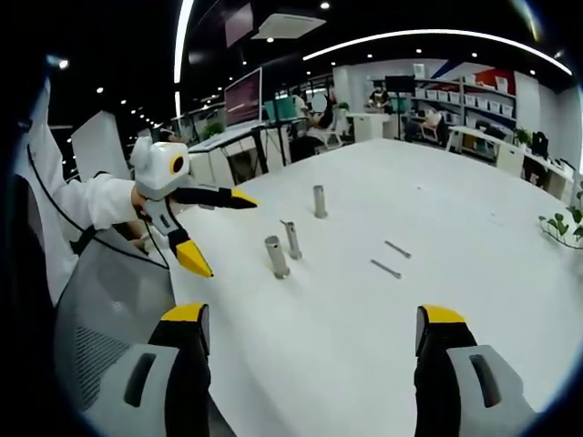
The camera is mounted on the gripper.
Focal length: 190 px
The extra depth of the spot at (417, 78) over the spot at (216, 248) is 313.1 centimeters.
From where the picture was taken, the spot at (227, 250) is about 34.1 centimeters away.
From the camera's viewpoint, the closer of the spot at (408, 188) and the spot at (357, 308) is the spot at (357, 308).
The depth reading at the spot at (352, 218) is 37.1 centimeters.
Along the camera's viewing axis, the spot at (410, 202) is 39.3 centimeters out.
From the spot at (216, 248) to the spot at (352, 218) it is 27.6 centimeters.
